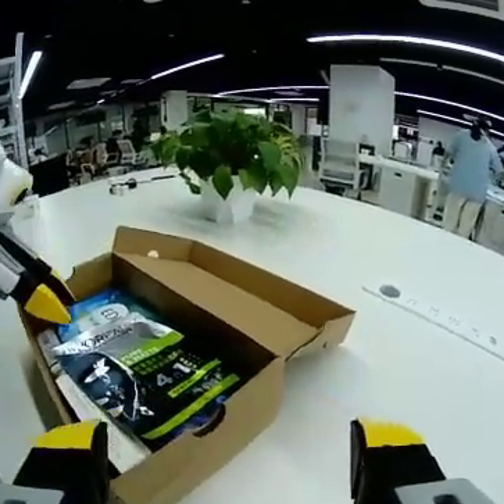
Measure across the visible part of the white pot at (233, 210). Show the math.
Physical size ≈ 15.0 cm
Edge pixels: (201, 204), (257, 197)
Apparent size = √((257 - 201)² + (204 - 197)²) = 56 px
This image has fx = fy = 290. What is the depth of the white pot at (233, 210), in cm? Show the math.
Distance from the camera = focal length · physical size / apparent size = 290 · 15.0 / 56 = 77.7 cm
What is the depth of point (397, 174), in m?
2.436
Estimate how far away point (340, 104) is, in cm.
433.6
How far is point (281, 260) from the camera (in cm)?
55.5
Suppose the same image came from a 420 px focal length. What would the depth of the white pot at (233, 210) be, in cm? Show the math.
Distance from the camera = focal length · physical size / apparent size = 420 · 15.0 / 56 = 112.5 cm
